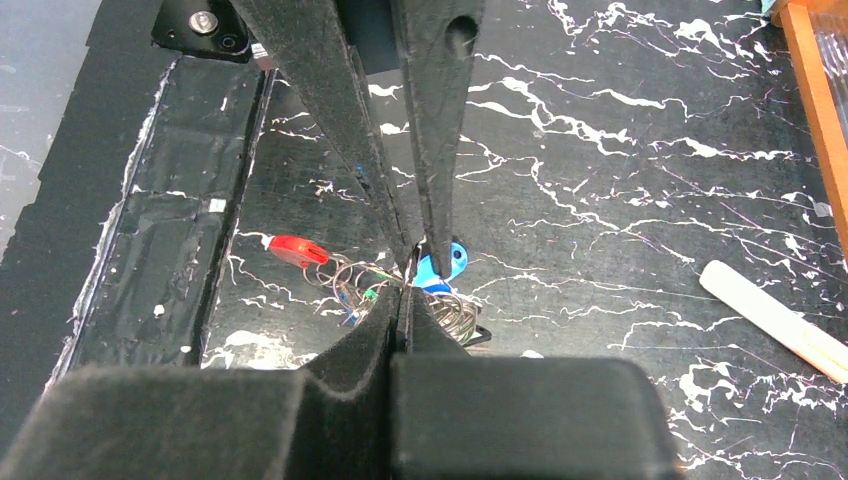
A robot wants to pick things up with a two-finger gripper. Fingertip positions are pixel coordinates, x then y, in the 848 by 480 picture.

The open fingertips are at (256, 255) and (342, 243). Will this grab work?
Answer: No

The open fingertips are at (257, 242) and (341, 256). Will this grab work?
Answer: No

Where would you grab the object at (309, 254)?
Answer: [[283, 288], [315, 212]]

